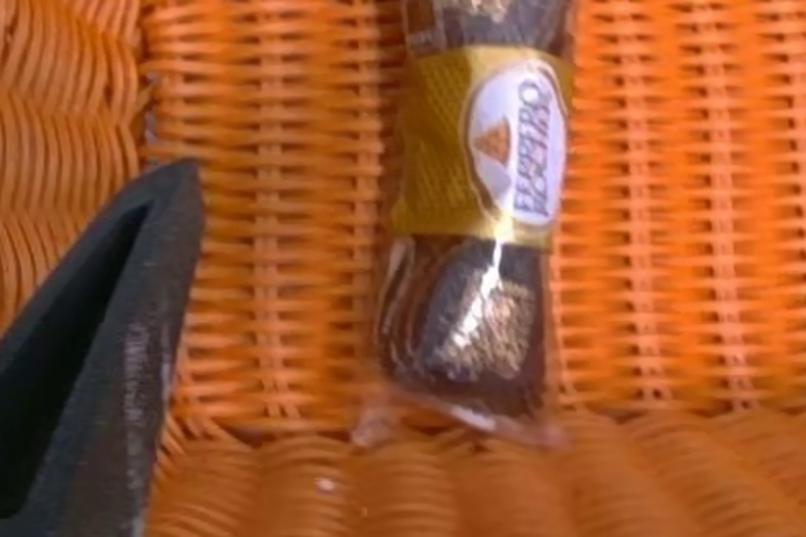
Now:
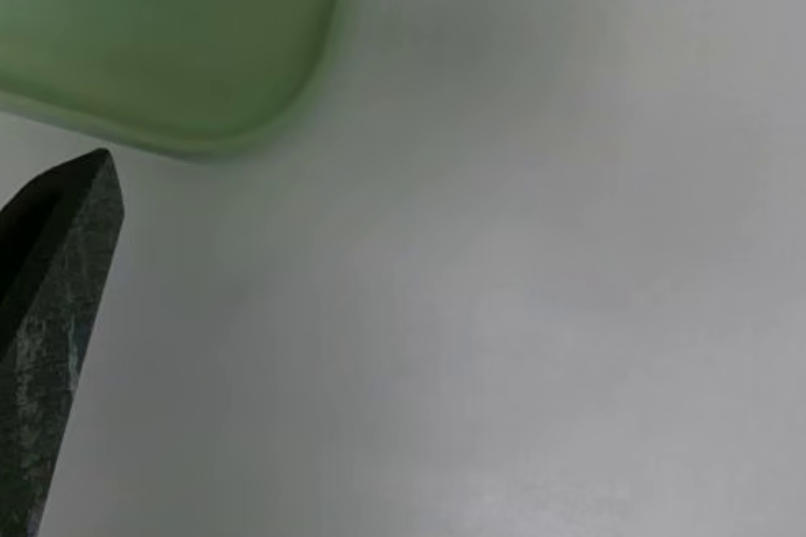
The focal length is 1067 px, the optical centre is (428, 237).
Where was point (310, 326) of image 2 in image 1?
out of view
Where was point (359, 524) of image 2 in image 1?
out of view
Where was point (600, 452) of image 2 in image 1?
out of view
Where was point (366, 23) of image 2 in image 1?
out of view
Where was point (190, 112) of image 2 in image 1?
out of view
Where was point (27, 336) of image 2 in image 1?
on the gripper
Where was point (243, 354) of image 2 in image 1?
out of view
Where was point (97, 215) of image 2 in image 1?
on the gripper
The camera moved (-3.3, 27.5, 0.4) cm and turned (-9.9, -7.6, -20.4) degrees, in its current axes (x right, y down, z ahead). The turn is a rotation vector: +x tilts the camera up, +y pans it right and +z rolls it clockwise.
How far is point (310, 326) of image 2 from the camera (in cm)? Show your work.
Same point in image 1: out of view, so can't triangulate
Depth ≈ 28.4 cm
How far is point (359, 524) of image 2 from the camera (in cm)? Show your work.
Same point in image 1: out of view, so can't triangulate
Depth ≈ 28.7 cm
